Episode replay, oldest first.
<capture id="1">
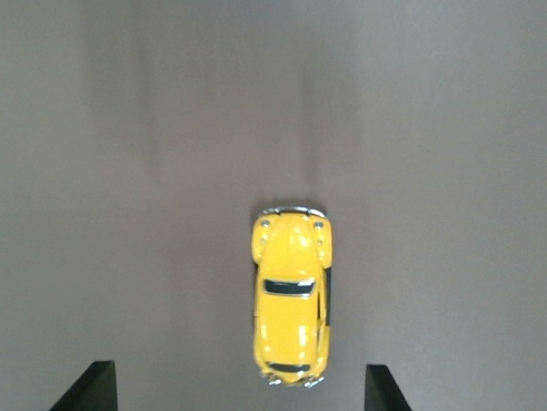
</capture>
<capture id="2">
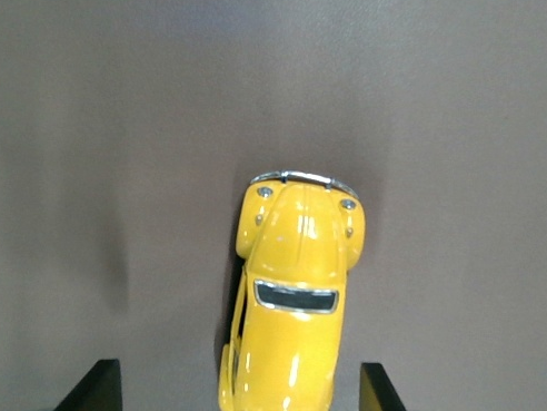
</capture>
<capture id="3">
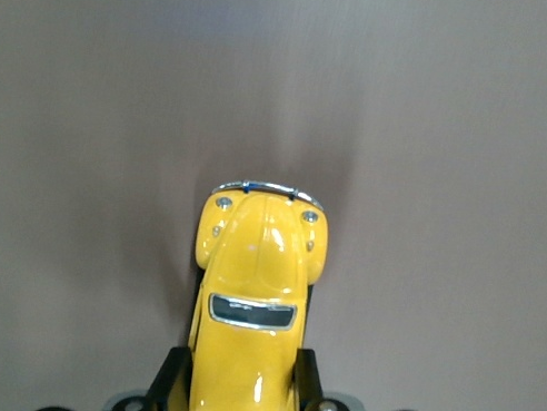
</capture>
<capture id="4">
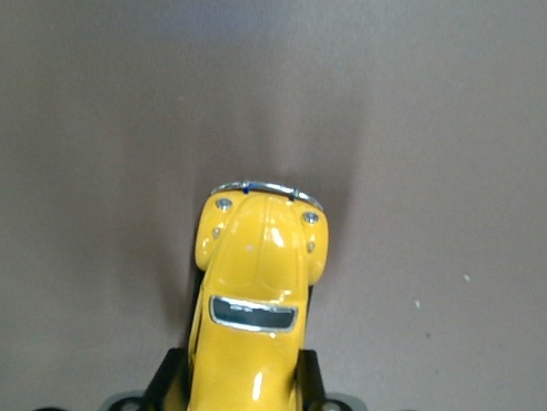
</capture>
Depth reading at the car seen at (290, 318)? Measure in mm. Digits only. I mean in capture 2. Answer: 143
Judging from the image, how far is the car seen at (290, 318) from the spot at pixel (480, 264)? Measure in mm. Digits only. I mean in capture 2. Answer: 86
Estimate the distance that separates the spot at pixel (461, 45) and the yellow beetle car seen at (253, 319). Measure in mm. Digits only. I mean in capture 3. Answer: 123
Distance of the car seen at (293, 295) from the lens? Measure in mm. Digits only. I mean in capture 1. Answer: 235
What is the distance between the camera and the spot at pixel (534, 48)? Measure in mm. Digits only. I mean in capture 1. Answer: 226
